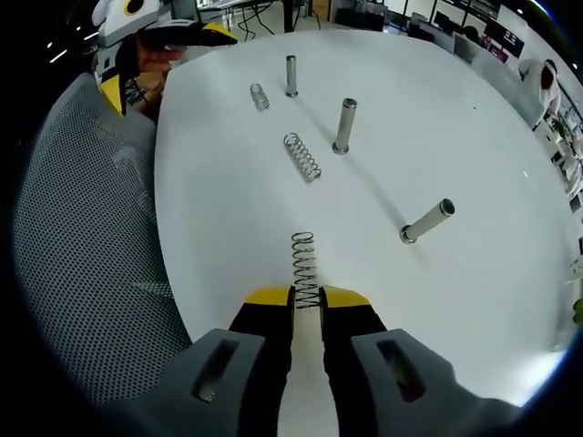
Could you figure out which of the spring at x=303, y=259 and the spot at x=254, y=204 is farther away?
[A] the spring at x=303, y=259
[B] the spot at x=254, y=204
B
